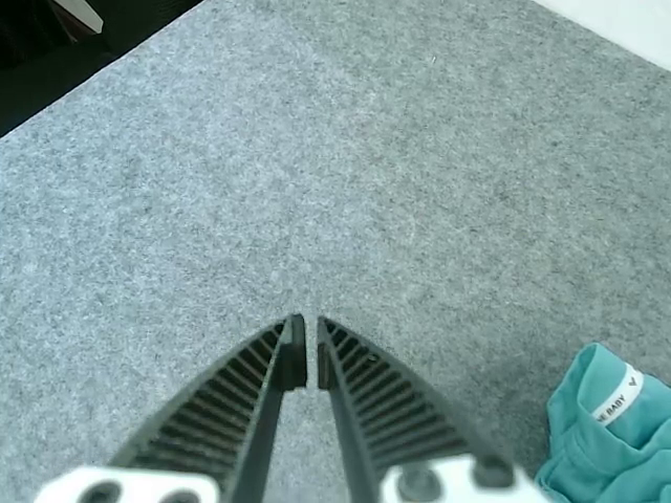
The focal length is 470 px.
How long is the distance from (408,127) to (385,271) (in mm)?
123

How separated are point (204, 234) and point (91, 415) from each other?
0.426ft

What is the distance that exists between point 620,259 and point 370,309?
17.2cm

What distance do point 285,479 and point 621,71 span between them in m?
0.40

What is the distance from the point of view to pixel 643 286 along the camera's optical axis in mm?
311

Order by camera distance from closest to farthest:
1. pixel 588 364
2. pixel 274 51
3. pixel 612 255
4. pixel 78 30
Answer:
pixel 588 364 < pixel 612 255 < pixel 274 51 < pixel 78 30

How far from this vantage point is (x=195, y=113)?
0.37 m

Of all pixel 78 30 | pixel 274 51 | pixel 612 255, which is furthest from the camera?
pixel 78 30

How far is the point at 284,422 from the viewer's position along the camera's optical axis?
0.910ft

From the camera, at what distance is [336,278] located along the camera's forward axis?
1.032 ft

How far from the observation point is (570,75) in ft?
1.27

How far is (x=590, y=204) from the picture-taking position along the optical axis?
335 millimetres

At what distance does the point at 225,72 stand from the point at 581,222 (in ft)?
0.97

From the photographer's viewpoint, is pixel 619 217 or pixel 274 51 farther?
pixel 274 51

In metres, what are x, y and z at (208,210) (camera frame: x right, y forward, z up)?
(-0.089, 0.335, 0.030)

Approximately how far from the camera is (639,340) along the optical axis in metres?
0.30

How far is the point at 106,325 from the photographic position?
30.1 cm

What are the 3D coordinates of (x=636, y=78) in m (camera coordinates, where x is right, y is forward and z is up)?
(0.245, 0.384, 0.141)

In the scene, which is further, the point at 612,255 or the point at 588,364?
the point at 612,255

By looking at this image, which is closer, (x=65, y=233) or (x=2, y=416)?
(x=2, y=416)

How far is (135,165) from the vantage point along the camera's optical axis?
13.78 inches

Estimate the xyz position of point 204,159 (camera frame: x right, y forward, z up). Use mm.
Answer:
(-96, 352, 69)
